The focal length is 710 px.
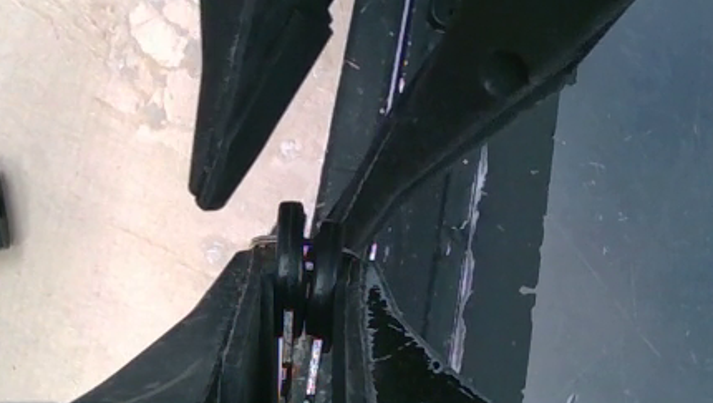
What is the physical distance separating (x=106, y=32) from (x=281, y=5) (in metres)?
0.317

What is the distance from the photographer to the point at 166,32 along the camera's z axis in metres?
0.423

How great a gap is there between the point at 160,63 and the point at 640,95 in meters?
0.334

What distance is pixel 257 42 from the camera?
13.5cm

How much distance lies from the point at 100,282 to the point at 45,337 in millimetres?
39

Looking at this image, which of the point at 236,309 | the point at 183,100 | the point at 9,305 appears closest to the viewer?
the point at 236,309

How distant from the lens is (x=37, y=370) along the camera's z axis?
0.379m

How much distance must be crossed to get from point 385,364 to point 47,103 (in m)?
0.366

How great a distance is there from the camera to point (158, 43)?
42.1 cm

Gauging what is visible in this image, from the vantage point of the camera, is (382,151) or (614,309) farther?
(614,309)

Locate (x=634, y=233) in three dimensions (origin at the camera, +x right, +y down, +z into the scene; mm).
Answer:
(189, 21, 490)

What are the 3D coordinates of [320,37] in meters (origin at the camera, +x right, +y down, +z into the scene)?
(-0.008, -0.037, 0.158)

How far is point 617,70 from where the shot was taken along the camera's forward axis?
0.505 meters

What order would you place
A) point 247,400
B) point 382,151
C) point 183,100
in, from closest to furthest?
point 247,400 < point 382,151 < point 183,100

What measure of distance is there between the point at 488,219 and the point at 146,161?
0.213m

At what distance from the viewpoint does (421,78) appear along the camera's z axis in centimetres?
12.0

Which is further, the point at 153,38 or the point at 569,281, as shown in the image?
the point at 569,281

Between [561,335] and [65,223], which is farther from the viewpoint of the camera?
[561,335]

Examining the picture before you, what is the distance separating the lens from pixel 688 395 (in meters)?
0.483

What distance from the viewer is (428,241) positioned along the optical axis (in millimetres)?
448

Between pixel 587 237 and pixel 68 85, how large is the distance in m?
0.340

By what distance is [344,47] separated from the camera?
45.6cm

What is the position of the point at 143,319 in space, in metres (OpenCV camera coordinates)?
(-0.118, 0.065, 0.398)
